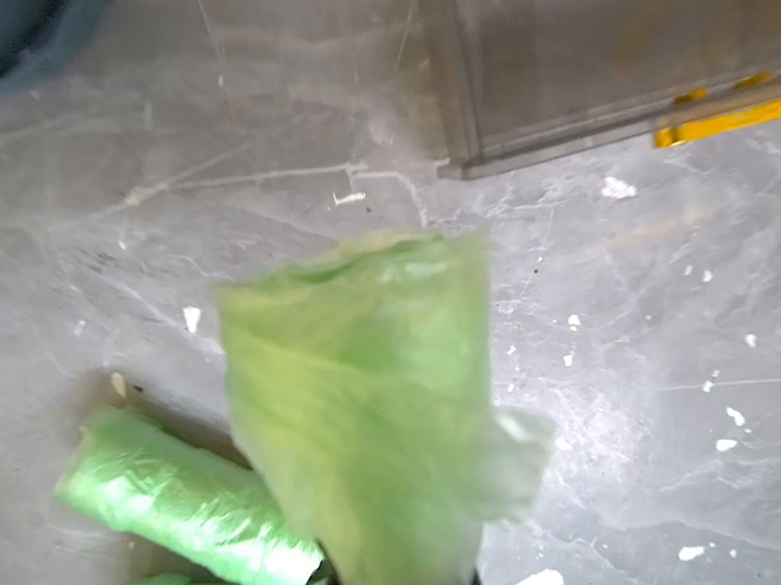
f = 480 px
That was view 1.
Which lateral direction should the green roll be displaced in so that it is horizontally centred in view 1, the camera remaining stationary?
right

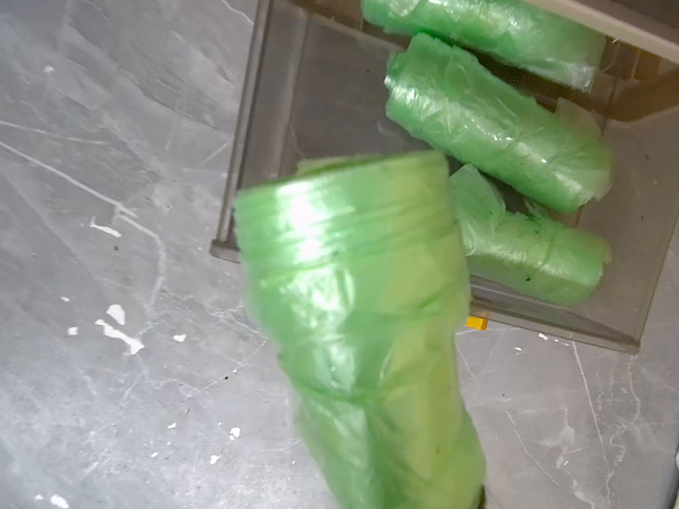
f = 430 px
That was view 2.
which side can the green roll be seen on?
right

